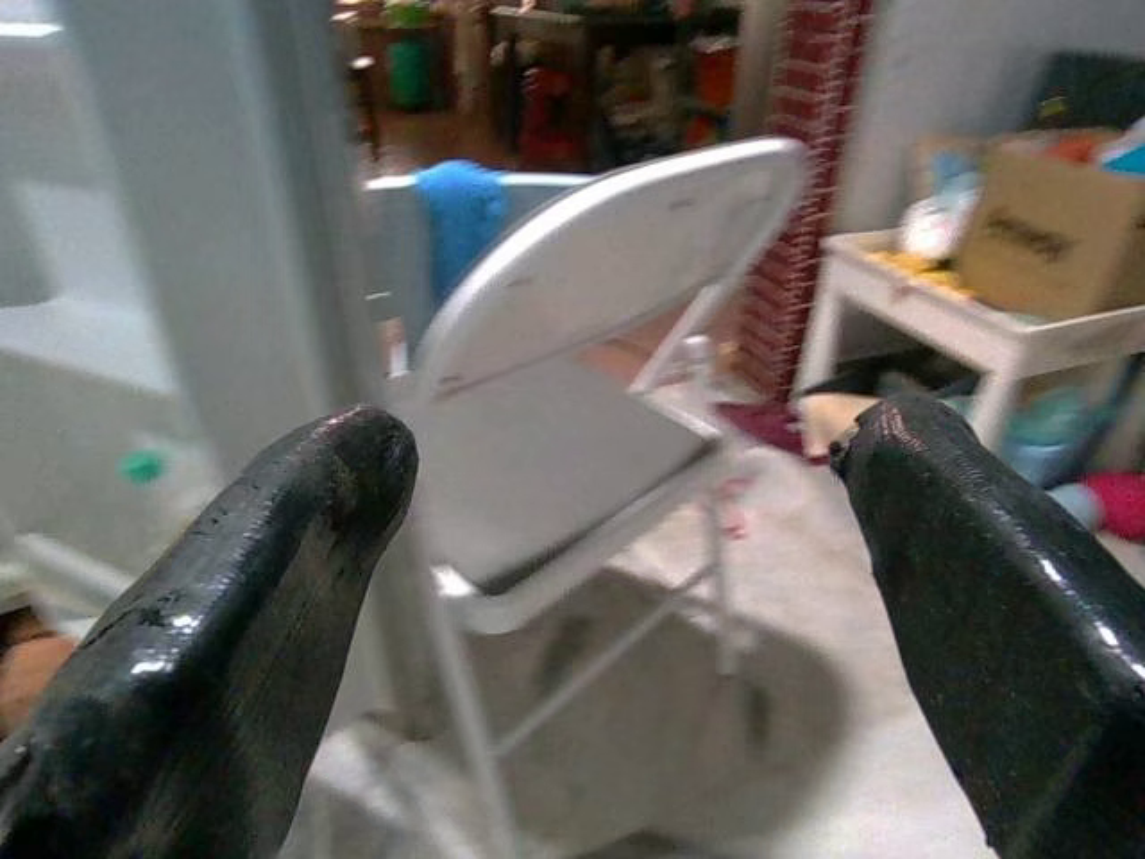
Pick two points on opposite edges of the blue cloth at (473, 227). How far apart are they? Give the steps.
Real size ~ 9.7 cm
Opposite edges: (431, 235), (503, 222)
Size in the image = sqrt((503 - 431)**2 + (235 - 222)**2) = 73 px
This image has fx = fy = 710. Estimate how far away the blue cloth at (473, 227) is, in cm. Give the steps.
Depth = focal length * real size / size in the image = 710 * 9.7 / 73 = 94.3 cm
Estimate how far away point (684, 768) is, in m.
0.92
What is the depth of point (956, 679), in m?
0.07
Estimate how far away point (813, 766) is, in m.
0.92
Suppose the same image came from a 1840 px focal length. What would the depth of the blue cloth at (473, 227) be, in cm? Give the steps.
Depth = focal length * real size / size in the image = 1840 * 9.7 / 73 = 244.5 cm
